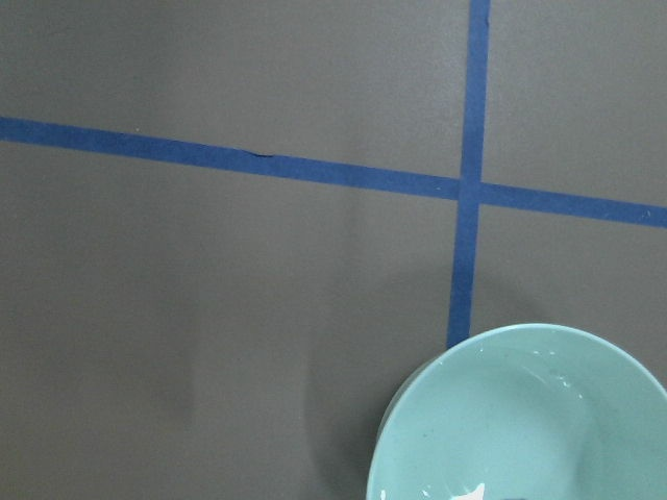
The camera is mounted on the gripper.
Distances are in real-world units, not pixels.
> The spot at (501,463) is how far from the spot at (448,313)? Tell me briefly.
Somewhere around 0.067 m.
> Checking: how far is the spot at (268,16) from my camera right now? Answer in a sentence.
It's roughly 0.220 m from the lens.
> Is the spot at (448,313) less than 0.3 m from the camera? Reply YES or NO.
YES.
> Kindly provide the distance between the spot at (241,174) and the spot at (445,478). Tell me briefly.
Somewhere around 0.156 m.
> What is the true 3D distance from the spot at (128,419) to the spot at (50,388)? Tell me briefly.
Approximately 0.034 m.
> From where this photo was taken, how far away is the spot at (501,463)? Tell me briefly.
0.206 m.
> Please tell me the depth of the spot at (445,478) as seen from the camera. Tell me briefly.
0.203 m or so.
